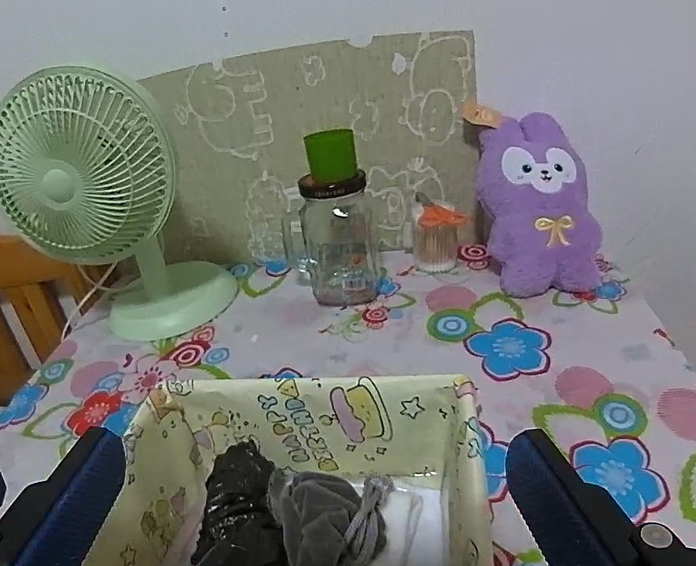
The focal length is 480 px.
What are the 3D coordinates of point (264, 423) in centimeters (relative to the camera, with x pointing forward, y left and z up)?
(28.6, 5.1, -8.8)

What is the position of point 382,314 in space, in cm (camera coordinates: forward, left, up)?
(51.4, -3.8, -3.4)

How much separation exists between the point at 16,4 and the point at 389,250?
676 millimetres

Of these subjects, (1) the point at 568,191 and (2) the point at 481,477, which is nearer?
(2) the point at 481,477

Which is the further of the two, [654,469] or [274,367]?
[274,367]

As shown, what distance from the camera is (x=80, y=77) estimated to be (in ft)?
1.172

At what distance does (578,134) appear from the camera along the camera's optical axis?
56.7cm

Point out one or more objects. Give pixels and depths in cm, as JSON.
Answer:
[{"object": "purple plush bunny", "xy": [543, 209], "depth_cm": 48.9}, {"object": "grey balled sock", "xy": [330, 517], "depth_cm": 21.2}, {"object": "black rolled sock", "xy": [236, 493], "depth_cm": 25.6}, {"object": "green desk fan", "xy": [85, 184], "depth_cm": 39.6}, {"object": "pale yellow cartoon-print fabric box", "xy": [463, 457], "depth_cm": 22.3}]

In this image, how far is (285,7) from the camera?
51.8 centimetres

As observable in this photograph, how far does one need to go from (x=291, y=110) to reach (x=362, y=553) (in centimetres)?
51.8

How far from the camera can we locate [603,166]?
22.98 inches

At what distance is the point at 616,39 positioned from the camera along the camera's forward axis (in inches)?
19.67

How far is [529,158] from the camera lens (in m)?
0.510

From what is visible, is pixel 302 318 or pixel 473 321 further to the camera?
pixel 302 318

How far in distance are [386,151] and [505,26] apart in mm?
228

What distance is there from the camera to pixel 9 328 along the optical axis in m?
0.772

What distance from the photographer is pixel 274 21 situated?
52.7cm

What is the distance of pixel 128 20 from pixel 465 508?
656 mm
